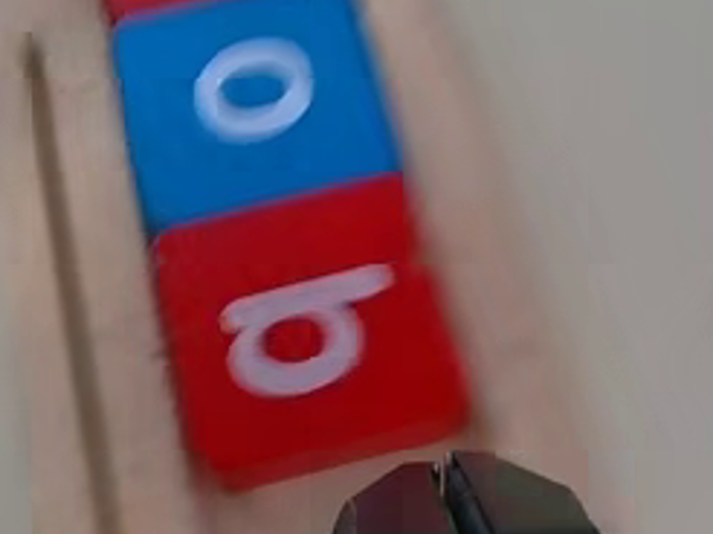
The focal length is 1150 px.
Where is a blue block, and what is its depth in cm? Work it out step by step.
Pixel: (250, 100)
Opposite edges: (127, 130), (371, 67)
Span in the image = sqrt((371 - 127)^2 + (130 - 67)^2) = 252 px
Real span ≈ 2.9 cm
Depth = focal length * real span / span in the image = 1150 * 2.9 / 252 = 13.2 cm
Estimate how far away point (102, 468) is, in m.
0.120
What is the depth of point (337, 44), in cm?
13.5
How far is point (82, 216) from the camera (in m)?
0.132
